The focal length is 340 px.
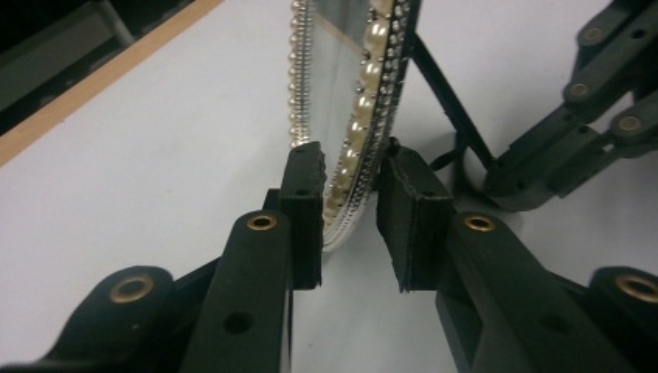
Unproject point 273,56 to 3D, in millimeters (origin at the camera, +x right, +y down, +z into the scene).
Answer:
(-51, -120, 311)

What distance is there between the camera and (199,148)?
9.60 inches

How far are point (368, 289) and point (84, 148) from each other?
0.256m

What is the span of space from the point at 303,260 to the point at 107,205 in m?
0.194

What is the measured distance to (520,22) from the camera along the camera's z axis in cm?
27.6

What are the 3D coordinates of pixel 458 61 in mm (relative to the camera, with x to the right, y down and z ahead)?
(99, -95, 256)

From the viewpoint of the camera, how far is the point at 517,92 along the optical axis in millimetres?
222

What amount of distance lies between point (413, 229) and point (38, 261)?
233 mm

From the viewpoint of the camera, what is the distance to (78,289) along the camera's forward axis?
18.5 centimetres

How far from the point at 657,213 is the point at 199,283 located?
0.647ft

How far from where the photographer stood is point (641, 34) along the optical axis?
0.384 ft

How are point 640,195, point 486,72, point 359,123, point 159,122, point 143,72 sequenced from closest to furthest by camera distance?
point 359,123, point 640,195, point 486,72, point 159,122, point 143,72

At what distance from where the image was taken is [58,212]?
227 mm

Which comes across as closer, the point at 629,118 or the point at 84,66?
the point at 629,118

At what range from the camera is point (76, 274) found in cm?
19.1

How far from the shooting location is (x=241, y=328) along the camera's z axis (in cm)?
5.6

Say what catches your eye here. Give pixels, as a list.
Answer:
- mirror (353,117)

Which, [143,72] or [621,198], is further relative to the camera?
[143,72]
